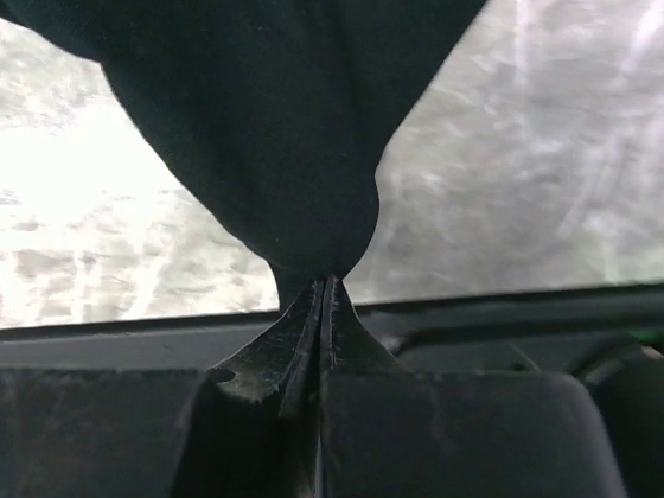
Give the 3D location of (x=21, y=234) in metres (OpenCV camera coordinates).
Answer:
(-0.113, -0.005, 0.170)

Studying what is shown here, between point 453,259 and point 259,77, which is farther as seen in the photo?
point 453,259

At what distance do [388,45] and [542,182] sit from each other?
73 millimetres

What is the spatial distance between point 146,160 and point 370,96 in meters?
0.079

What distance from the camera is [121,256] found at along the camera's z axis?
0.574 feet

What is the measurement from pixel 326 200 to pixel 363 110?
3.3 cm

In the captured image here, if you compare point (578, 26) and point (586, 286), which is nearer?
point (578, 26)

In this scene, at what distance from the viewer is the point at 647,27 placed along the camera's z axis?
0.143 meters

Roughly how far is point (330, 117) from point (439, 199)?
1.92 inches

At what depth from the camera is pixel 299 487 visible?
0.073 metres

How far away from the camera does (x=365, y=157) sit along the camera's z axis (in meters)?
0.160

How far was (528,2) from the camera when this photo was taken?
14.0cm

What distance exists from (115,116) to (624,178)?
0.179 m

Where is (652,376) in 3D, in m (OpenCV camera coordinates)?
(0.117, 0.047, 0.167)

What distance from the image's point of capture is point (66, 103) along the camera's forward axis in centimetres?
15.1

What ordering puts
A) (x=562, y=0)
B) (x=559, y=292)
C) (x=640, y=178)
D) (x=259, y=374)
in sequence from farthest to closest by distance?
1. (x=559, y=292)
2. (x=640, y=178)
3. (x=562, y=0)
4. (x=259, y=374)

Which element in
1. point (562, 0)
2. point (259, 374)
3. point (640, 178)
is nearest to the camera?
point (259, 374)

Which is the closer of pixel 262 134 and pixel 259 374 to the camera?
pixel 259 374

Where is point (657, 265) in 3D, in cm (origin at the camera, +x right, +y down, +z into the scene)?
(12.9, 0.6, 18.0)

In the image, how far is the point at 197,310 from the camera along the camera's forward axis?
7.31 inches

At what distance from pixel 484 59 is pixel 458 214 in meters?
0.053

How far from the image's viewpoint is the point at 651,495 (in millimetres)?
144

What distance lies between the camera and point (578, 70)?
148 mm
